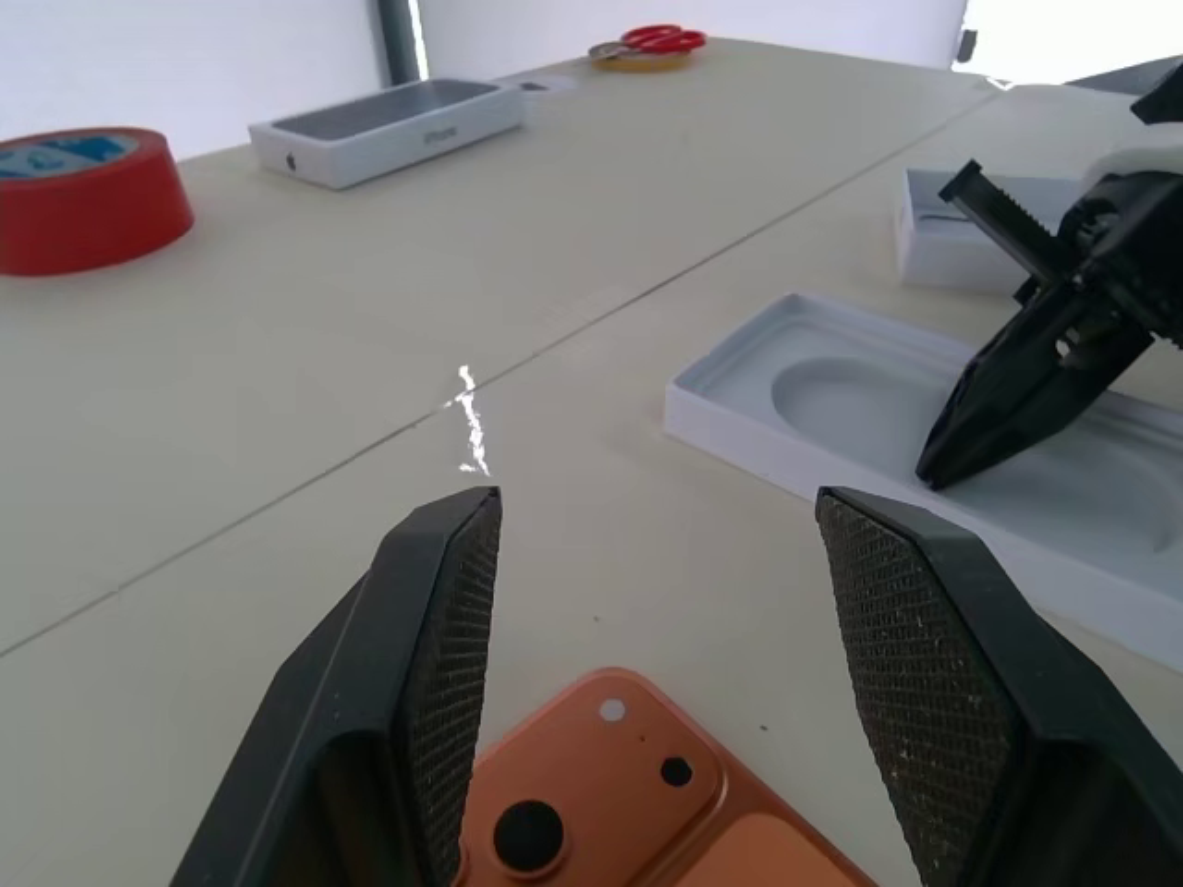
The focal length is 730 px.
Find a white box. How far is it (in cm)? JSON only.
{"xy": [339, 146], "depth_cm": 48.4}
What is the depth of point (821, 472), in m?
0.23
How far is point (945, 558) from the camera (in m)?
0.07
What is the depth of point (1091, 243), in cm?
22.3
